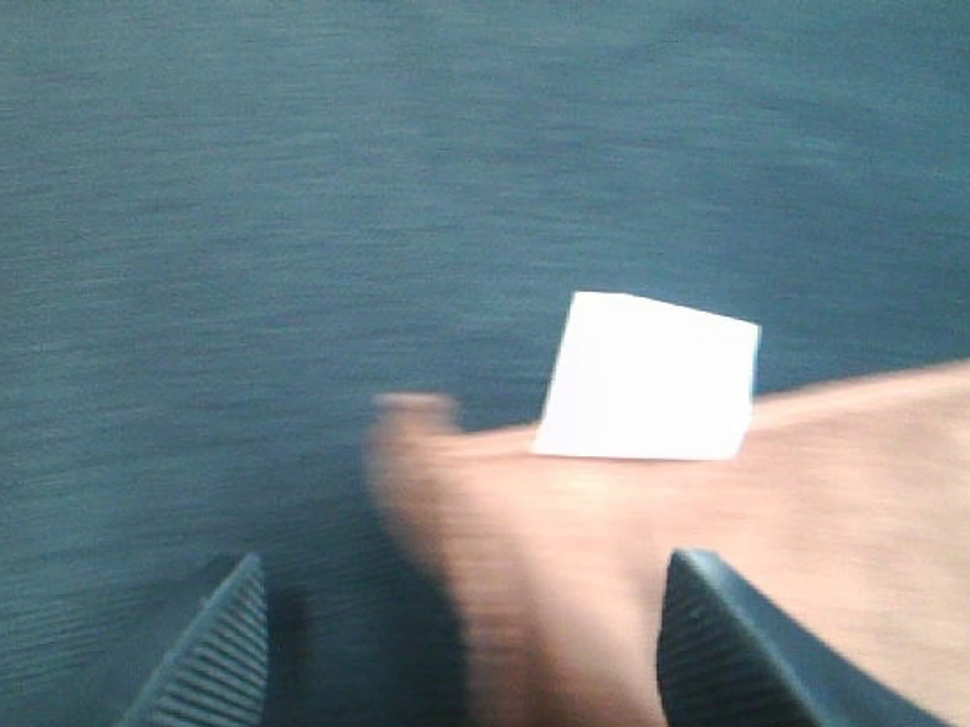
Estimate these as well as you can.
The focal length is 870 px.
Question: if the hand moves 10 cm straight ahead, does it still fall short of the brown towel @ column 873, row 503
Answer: no

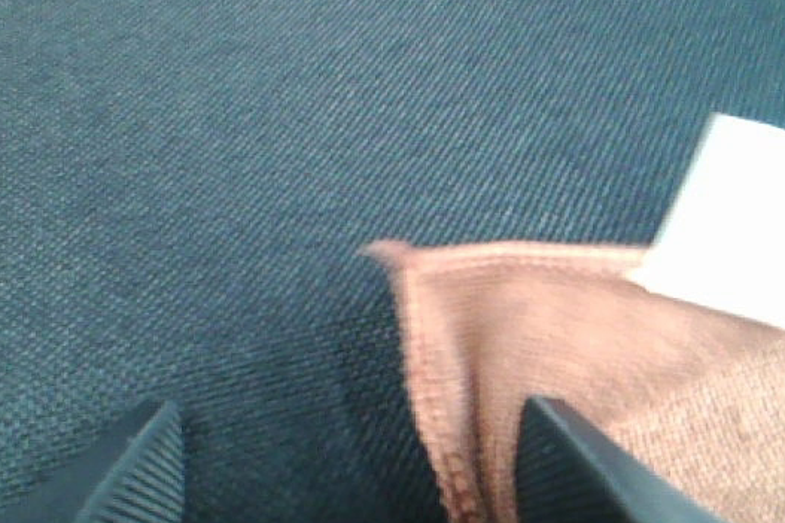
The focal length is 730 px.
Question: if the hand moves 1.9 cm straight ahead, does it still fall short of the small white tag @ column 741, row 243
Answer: yes

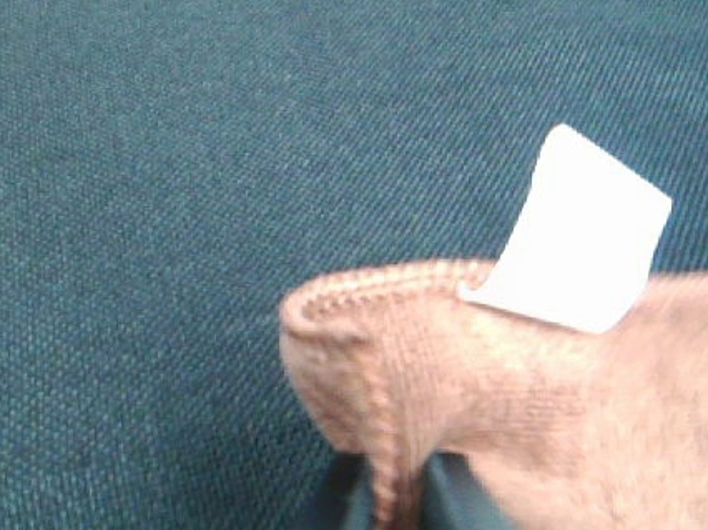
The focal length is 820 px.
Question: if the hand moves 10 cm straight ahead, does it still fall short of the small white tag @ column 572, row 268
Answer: no

